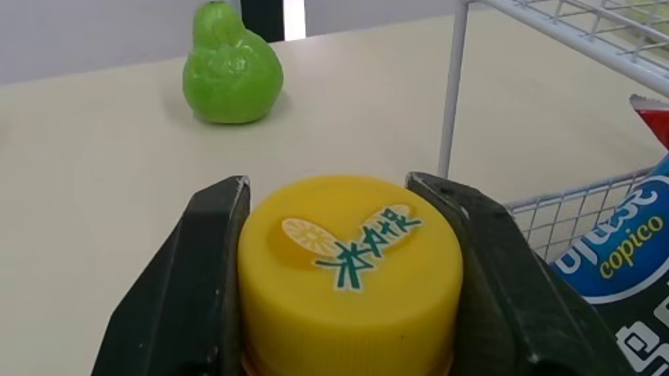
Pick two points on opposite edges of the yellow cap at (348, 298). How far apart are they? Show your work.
True size ≈ 2.7 cm
Edges: (241, 298), (458, 298)
Apparent size = 458 - 241 = 217 px
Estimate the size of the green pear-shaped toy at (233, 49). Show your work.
True size ≈ 8.4 cm
Edges: (233, 8), (233, 123)
Apparent size = 123 - 8 = 115 px
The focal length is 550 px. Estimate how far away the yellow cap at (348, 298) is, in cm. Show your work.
Distance = focal length * true size / apparent size = 550 * 2.7 / 217 = 6.8 cm
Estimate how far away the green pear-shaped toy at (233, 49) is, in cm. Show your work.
Distance = focal length * true size / apparent size = 550 * 8.4 / 115 = 40.2 cm
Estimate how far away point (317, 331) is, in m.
0.063
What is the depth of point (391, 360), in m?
0.064
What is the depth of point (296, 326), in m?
0.064
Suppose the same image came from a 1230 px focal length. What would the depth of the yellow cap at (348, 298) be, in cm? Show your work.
Distance = focal length * true size / apparent size = 1230 * 2.7 / 217 = 15.3 cm
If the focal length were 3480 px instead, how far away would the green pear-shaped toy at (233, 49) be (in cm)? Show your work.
Distance = focal length * true size / apparent size = 3480 * 8.4 / 115 = 254.2 cm
